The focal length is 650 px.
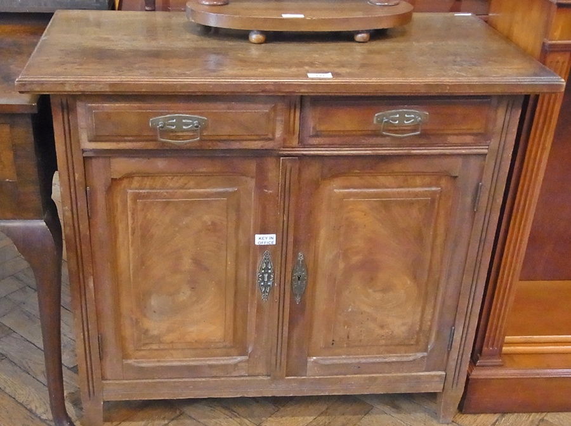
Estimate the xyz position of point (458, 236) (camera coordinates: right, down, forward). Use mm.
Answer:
(322, 44, 1208)

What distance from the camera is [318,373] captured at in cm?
132

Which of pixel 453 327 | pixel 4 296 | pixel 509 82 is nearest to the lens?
pixel 509 82

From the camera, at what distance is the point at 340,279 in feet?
4.05

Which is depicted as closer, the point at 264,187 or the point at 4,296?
the point at 264,187

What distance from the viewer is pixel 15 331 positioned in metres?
1.62

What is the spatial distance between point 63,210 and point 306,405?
70 centimetres

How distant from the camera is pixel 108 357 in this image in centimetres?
126

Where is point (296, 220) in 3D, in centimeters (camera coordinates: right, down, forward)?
(2, 1, 116)

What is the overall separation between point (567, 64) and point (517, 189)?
240 millimetres

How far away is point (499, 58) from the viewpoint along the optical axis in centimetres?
113

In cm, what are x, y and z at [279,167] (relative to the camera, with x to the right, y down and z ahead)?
(-1, -8, 111)

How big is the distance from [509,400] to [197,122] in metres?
0.93

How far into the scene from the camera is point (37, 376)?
148cm

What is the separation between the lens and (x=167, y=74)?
101cm

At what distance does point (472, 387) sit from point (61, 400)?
86 centimetres

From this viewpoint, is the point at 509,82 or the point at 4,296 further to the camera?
the point at 4,296

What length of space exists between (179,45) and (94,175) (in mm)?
282

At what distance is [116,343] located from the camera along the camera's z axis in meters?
1.25

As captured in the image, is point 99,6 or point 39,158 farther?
point 99,6

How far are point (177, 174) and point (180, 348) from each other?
14.8 inches

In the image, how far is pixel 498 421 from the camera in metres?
1.42

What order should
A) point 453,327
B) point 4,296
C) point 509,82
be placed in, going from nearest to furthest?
point 509,82
point 453,327
point 4,296
